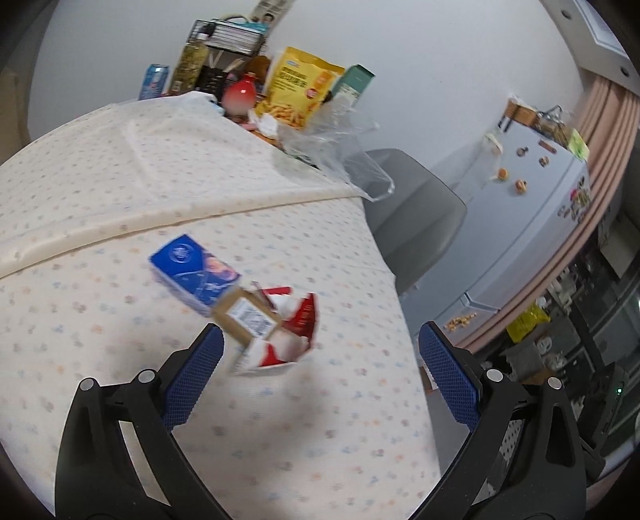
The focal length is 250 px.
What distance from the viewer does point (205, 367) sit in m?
0.087

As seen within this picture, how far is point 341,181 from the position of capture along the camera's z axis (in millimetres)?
581

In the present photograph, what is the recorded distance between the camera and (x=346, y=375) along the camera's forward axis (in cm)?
21.8

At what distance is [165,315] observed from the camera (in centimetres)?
16.9

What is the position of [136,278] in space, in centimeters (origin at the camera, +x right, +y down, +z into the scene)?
(-16.3, 1.9, 17.3)

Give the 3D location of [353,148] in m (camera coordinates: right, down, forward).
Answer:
(0.082, -0.264, 0.560)

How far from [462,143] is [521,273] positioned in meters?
0.723

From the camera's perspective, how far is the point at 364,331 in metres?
0.275

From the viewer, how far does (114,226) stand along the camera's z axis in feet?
0.572

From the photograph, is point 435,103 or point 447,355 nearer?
point 447,355

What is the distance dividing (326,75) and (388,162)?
0.378 meters

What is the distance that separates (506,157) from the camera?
0.867 meters

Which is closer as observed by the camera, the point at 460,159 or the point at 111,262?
the point at 111,262

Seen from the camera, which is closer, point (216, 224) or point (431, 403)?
point (216, 224)

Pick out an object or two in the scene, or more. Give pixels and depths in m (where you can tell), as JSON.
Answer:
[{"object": "yellow snack bag", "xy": [300, 88], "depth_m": 0.632}, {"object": "torn red-and-white carton", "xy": [292, 332]}, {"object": "white label", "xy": [246, 320], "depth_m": 0.178}, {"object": "blue carton", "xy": [196, 274], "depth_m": 0.188}]

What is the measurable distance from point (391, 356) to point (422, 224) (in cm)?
54.9

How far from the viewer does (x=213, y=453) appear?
0.371 ft

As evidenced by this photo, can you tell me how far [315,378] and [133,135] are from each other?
463 millimetres
